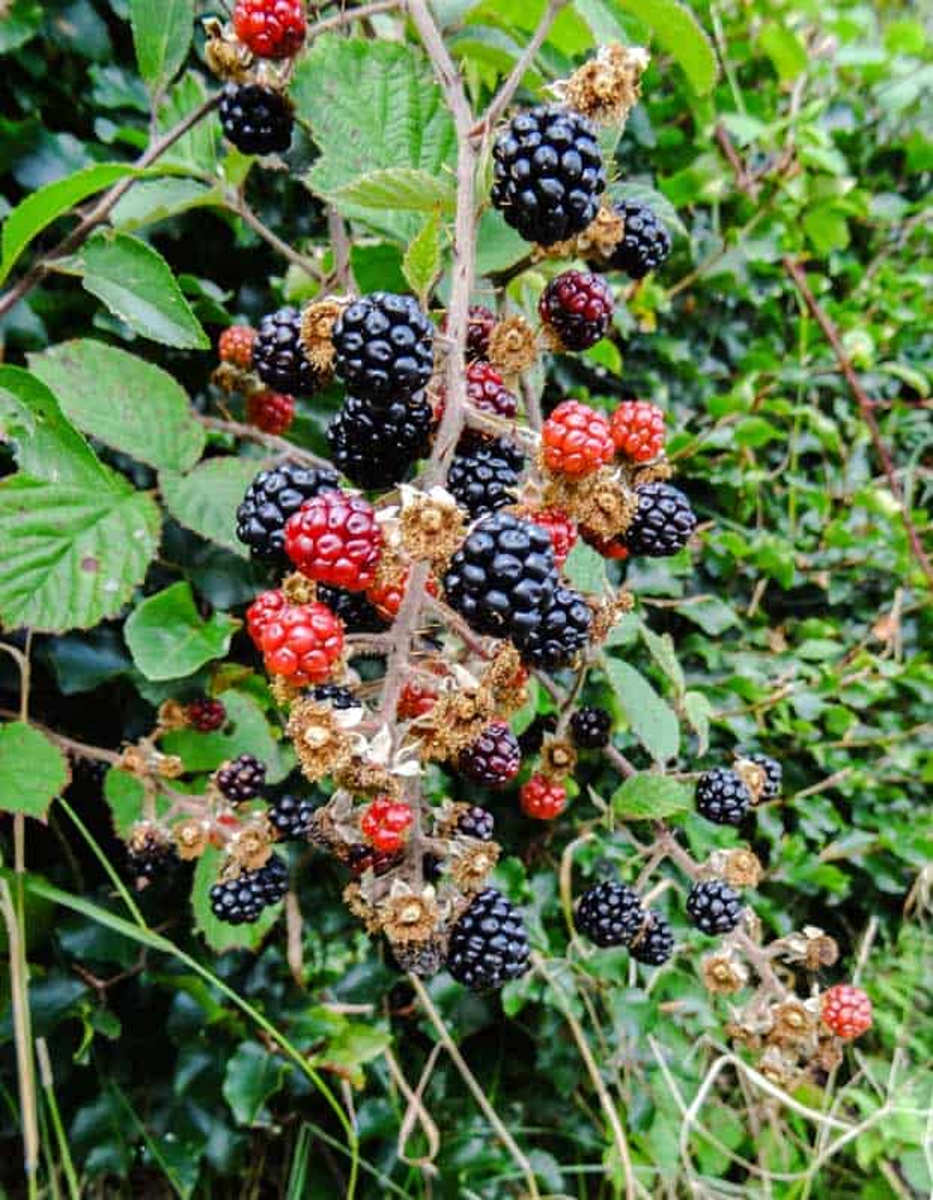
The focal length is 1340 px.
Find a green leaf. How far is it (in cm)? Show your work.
Position in the image: (373, 125)
Edges: (337, 36), (414, 235)
Size in pixels = √((414 - 337)² + (235 - 36)²) = 213 px
True size ≈ 3.7 cm
Distance from the camera = focal length × true size / size in pixels = 1340 × 3.7 / 213 = 23.3 cm
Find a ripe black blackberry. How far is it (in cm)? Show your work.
Position in the image: (548, 173)
Edges: (547, 244), (550, 104)
Size in pixels = √((550 - 547)² + (244 - 104)²) = 140 px
True size ≈ 2.0 cm
Distance from the camera = focal length × true size / size in pixels = 1340 × 2.0 / 140 = 19.1 cm
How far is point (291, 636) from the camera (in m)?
0.193
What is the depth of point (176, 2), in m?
0.253
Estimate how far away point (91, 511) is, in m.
0.264
